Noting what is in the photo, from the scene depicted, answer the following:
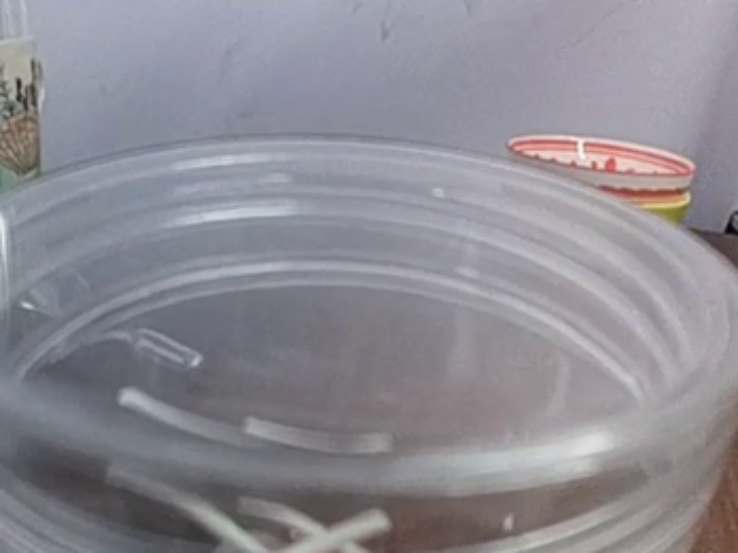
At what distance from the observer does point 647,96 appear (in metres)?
0.567

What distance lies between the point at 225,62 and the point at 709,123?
1.410 ft

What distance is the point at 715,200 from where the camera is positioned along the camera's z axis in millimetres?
584

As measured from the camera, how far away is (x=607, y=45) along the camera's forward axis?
1.837 ft

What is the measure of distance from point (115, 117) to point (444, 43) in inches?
12.76

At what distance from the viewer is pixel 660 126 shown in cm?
57.3

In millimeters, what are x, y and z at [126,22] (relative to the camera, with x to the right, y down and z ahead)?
(-226, -249, 630)

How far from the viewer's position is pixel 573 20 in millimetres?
559

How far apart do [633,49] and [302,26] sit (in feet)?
0.927

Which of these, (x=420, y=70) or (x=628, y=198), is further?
(x=420, y=70)

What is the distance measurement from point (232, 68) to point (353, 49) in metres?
0.113

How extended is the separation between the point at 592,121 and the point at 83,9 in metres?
0.484

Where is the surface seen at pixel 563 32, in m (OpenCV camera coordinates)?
(0.163, -0.206, 0.564)

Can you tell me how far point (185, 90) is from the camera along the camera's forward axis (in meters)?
0.644

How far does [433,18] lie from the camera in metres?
0.581

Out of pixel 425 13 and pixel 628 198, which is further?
pixel 425 13

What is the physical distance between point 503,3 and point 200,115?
0.961 ft

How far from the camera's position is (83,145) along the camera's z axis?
68.3cm

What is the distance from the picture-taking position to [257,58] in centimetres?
62.1

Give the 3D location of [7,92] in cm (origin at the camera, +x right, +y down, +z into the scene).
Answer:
(-27.4, -15.0, 49.2)
